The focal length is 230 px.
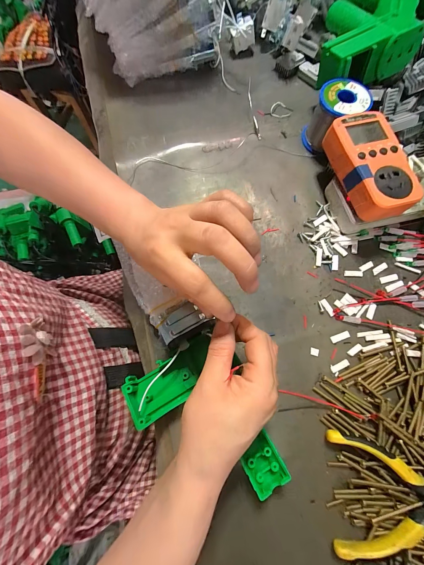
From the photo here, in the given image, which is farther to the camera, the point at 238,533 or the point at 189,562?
the point at 238,533

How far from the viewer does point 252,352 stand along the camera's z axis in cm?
17.7

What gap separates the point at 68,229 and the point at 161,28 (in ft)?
2.111

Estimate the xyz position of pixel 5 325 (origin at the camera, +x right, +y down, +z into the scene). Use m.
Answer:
(-0.144, 0.030, 0.162)

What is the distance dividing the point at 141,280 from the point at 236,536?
27.0 cm

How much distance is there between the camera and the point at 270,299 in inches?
11.21

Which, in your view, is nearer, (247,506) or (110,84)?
(247,506)

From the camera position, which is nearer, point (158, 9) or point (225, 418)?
point (225, 418)

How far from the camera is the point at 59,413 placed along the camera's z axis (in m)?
0.211

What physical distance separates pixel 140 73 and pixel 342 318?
468 mm

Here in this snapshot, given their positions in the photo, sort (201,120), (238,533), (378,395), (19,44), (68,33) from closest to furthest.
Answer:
(238,533) < (378,395) < (201,120) < (68,33) < (19,44)

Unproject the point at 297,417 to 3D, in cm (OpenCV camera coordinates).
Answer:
(9.1, 14.5, 25.0)

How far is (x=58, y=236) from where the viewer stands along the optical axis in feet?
2.804

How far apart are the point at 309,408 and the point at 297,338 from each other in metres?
0.074

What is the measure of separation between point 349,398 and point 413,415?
0.062m

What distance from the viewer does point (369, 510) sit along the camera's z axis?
225mm

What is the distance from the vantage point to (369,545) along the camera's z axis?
0.208 meters

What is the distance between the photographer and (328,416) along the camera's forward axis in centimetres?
24.9

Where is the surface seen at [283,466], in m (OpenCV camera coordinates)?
(0.064, 0.165, 0.210)

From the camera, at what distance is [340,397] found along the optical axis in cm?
25.4

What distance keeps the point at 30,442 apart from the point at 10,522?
3.9 centimetres

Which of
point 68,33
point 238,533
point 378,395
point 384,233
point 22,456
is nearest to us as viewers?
point 22,456

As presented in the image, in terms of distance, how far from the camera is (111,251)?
2.926 ft
